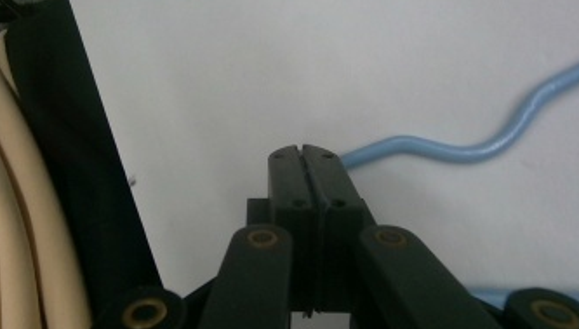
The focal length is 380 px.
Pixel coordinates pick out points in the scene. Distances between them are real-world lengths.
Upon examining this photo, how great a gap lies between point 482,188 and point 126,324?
89mm

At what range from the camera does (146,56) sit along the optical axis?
0.460 ft

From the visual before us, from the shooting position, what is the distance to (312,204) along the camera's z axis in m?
0.07

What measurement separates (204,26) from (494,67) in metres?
0.09

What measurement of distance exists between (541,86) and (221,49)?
0.10 metres

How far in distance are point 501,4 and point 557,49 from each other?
19mm

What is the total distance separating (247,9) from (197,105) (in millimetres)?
38

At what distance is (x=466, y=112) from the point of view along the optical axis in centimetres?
10.4

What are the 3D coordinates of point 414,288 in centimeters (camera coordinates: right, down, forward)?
(1.8, 1.8, 5.5)

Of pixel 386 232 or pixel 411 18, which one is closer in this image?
pixel 386 232

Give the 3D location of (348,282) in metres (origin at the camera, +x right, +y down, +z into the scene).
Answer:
(0.011, 0.023, 0.075)

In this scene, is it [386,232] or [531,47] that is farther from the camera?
[531,47]

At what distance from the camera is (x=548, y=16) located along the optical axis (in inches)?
4.01

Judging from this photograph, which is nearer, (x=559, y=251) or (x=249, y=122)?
(x=559, y=251)

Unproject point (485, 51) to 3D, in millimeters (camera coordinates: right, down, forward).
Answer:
(53, -31, 105)

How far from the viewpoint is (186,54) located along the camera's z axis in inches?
5.31

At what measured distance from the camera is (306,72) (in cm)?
12.0

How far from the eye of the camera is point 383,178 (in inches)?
4.25

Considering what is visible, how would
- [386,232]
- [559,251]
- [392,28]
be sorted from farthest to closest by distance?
1. [392,28]
2. [559,251]
3. [386,232]

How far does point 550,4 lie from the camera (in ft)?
0.34

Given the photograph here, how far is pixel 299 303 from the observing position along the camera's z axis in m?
0.08

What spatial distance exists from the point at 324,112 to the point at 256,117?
22 millimetres

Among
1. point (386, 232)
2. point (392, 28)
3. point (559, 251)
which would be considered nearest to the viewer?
point (386, 232)
